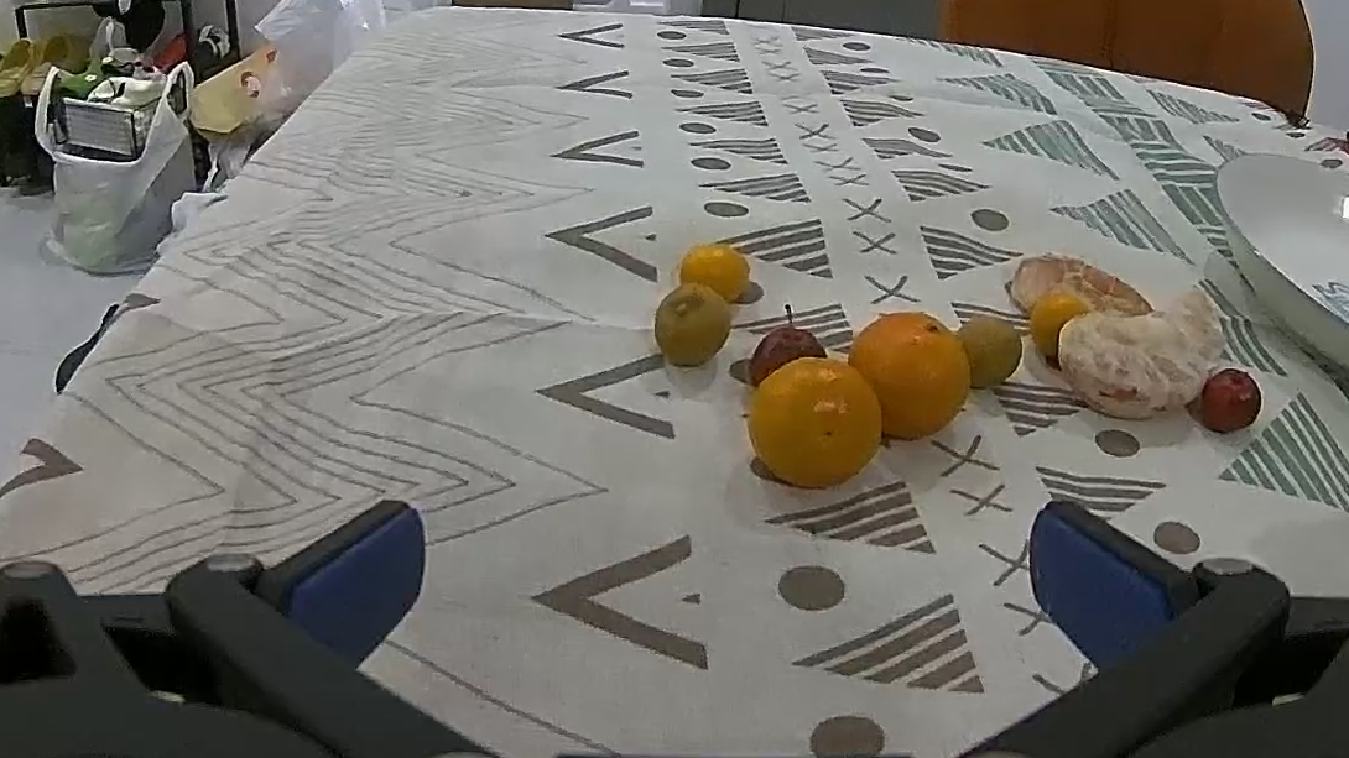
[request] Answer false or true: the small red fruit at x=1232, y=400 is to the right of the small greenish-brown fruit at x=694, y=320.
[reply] true
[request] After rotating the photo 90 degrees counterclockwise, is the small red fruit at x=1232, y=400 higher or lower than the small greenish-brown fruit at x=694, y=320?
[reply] higher
